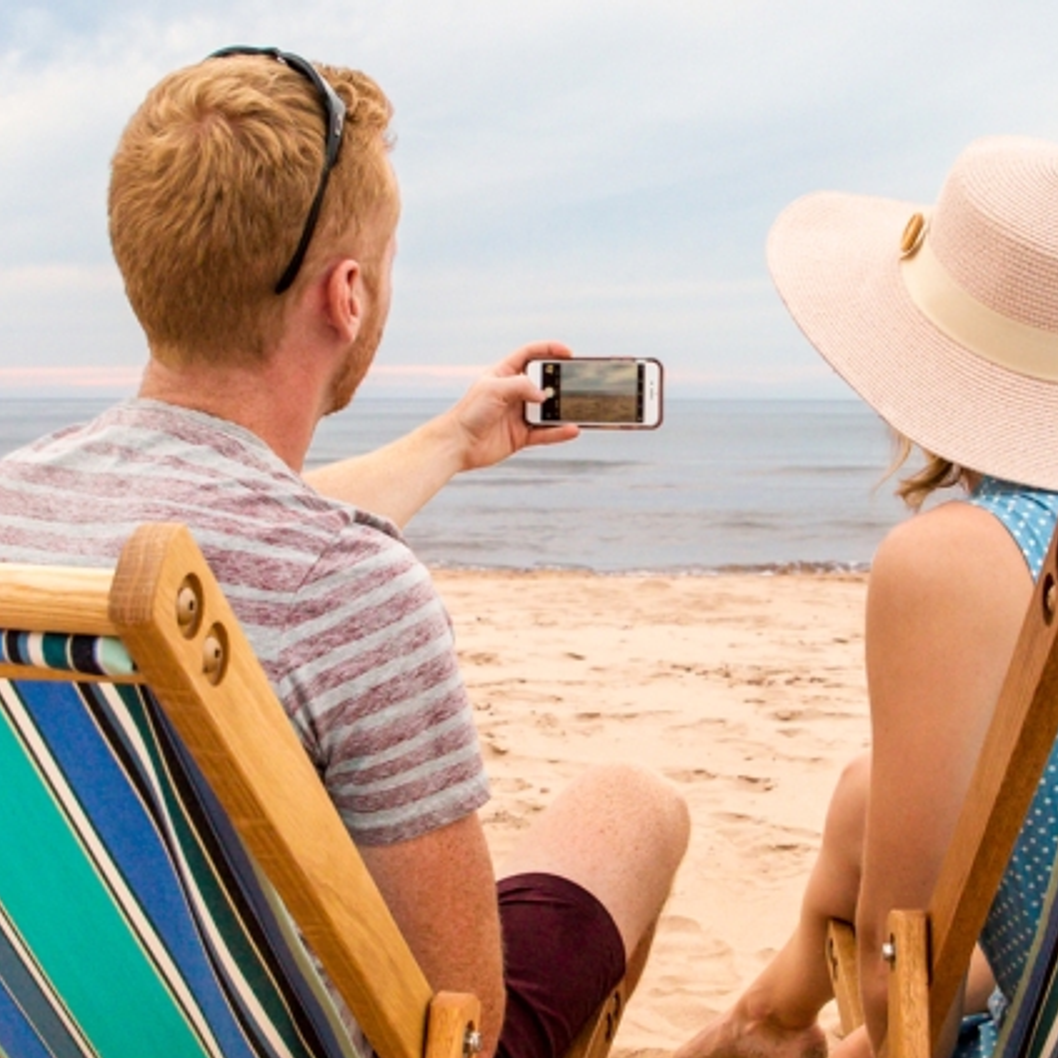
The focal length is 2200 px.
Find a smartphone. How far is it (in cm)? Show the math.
Location: (596, 393)
Opposite edges: (523, 408), (659, 393)
Size in the image = √((659 - 523)² + (408 - 393)²) = 137 px
True size ≈ 12.8 cm
Distance = focal length · true size / size in the image = 2200 · 12.8 / 137 = 205.5 cm
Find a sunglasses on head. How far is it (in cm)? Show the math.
Location: (326, 151)
Opposite edges: (291, 53), (291, 283)
Size in the image = 283 - 53 = 230 px
True size ≈ 16.5 cm
Distance = focal length · true size / size in the image = 2200 · 16.5 / 230 = 157.8 cm
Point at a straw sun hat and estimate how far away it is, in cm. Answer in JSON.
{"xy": [1021, 323], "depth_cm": 180.6}
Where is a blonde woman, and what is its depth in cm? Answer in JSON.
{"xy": [954, 581], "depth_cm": 167.2}
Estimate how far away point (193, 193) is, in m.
1.547
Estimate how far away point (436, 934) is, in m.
1.575
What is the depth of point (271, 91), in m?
1.569
